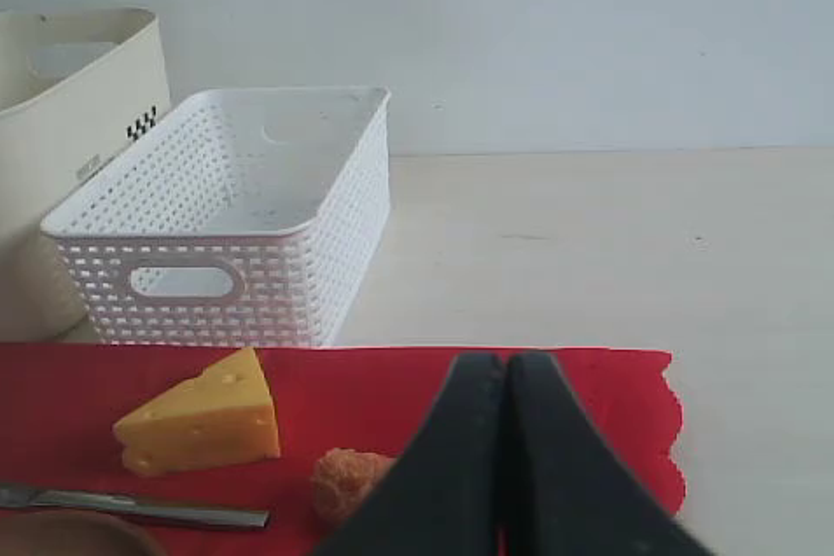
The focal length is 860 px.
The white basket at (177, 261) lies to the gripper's left.
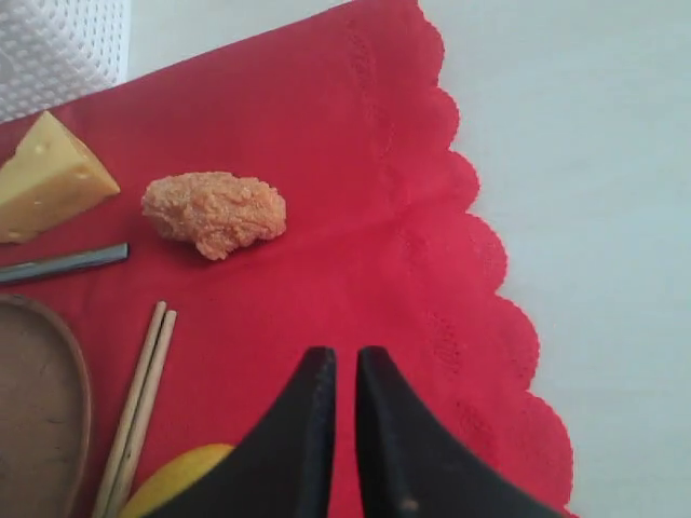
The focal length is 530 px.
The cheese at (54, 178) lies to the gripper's left.
